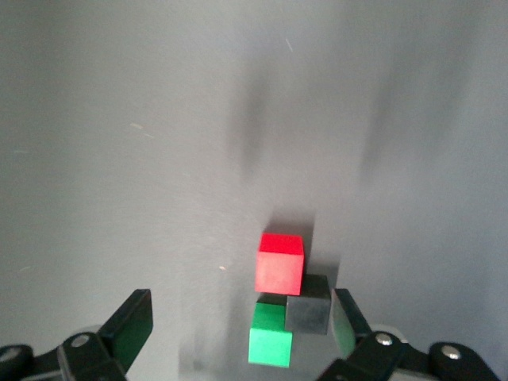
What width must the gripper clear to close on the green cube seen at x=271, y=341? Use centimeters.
3.1 centimeters.
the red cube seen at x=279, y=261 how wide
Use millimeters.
33 millimeters.
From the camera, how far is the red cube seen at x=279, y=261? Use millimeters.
216 millimeters.
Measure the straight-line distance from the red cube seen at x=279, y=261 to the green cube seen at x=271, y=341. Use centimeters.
6.4 centimeters.
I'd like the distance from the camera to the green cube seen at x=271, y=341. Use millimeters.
228 millimeters.
